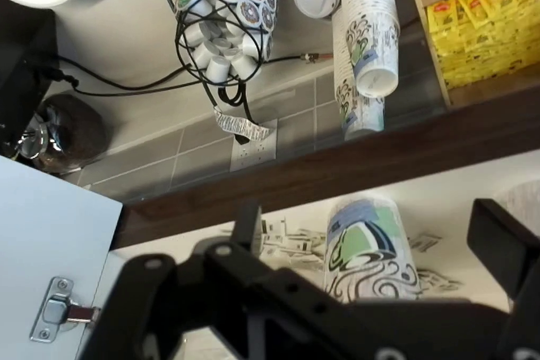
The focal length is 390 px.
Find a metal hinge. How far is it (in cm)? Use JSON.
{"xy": [60, 315], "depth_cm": 36.0}
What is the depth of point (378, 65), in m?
0.55
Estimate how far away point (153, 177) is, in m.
1.05
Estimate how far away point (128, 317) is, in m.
0.09
